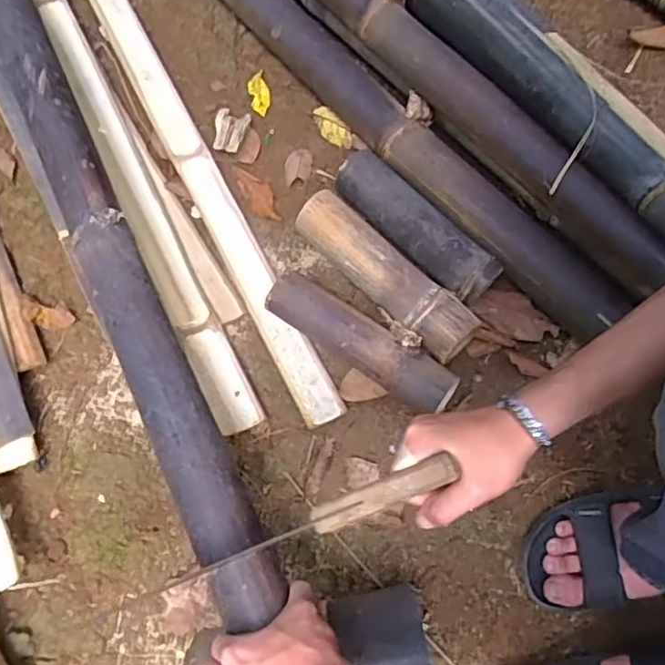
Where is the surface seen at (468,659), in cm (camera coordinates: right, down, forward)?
(14.0, 33.5, 61.5)

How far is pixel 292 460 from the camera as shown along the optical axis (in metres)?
0.696

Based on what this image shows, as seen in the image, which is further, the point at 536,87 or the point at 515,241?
the point at 515,241

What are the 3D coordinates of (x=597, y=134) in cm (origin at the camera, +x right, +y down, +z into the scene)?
(26.0, -19.4, 59.0)

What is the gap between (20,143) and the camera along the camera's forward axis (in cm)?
81.2

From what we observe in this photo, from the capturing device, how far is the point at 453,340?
0.678 m

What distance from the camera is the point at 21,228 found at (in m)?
0.802

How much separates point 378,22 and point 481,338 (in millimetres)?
393

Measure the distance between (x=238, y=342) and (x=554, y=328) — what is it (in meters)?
0.378

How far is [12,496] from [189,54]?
25.29 inches

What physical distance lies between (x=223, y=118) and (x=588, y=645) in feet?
2.531

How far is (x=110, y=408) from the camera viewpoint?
2.357 ft

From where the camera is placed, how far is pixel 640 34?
31.13 inches

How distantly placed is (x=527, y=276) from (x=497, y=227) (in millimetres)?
66

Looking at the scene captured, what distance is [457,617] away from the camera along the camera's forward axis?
63.2 centimetres

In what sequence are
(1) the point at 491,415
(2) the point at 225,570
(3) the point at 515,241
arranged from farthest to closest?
1. (3) the point at 515,241
2. (2) the point at 225,570
3. (1) the point at 491,415

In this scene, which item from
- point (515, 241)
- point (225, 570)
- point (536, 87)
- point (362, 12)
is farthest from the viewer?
point (362, 12)

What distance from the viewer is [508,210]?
721 mm

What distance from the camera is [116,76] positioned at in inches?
34.91

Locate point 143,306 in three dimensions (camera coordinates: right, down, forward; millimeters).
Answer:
(-183, -25, 608)

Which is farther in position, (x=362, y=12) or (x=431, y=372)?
(x=362, y=12)

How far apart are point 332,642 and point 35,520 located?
1.312 feet

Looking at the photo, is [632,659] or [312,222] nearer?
[632,659]
